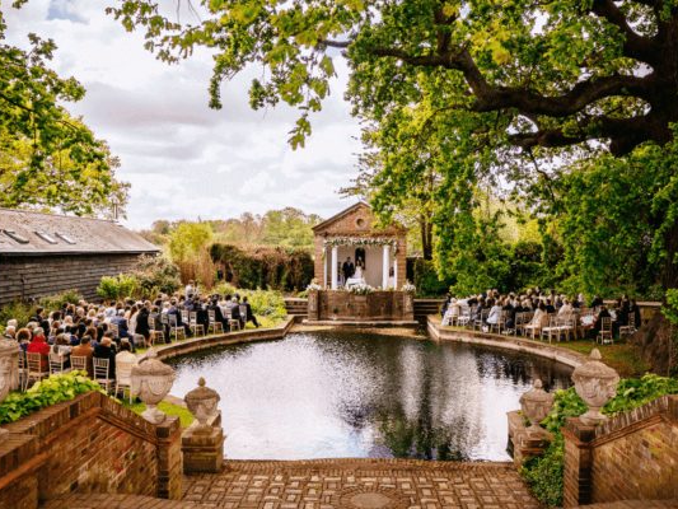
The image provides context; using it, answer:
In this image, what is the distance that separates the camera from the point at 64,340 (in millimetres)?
12706

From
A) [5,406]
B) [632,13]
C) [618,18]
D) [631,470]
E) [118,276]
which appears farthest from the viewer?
[118,276]

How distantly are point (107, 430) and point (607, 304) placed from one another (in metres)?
22.6

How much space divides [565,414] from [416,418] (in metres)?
3.40

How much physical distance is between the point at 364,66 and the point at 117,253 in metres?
21.7

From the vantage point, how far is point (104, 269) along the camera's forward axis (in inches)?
1101

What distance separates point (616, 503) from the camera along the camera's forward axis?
14.9ft

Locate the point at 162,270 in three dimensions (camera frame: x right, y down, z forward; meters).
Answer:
(-8.93, 0.80, 27.92)

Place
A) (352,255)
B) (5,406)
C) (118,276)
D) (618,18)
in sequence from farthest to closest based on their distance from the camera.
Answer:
(352,255) → (118,276) → (618,18) → (5,406)

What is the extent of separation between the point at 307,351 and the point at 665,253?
10988mm

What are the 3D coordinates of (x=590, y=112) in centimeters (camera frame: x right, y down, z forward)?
(710, -400, 1532)

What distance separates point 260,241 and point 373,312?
3478 cm

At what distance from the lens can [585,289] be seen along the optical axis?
485 inches

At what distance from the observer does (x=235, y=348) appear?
743 inches

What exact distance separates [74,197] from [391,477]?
1075 centimetres

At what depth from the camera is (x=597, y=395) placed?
6.21 metres

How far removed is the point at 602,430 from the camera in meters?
5.94

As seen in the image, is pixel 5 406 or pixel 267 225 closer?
pixel 5 406

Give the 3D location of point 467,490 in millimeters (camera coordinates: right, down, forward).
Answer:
(1644, 3016, 6984)

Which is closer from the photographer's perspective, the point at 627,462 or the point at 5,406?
the point at 5,406

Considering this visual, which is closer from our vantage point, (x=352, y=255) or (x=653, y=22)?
(x=653, y=22)

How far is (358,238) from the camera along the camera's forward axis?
28.3 m

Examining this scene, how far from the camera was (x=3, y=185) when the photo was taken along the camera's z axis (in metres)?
32.7
